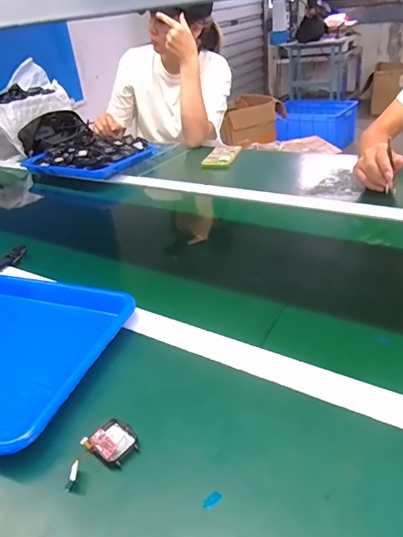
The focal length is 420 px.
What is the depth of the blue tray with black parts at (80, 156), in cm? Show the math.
Edge pixels: (22, 165), (155, 147)
Real size ≈ 37.0 cm
Size in pixels = √((155 − 22)² + (165 − 147)²) = 134 px
Distance = focal length × real size / size in pixels = 420 × 37.0 / 134 = 116.0 cm
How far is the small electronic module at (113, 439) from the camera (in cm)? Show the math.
Edge pixels: (96, 456), (130, 426)
Real size ≈ 4.5 cm
Size in pixels = √((130 − 96)² + (456 − 426)²) = 45 px
Distance = focal length × real size / size in pixels = 420 × 4.5 / 45 = 42.0 cm
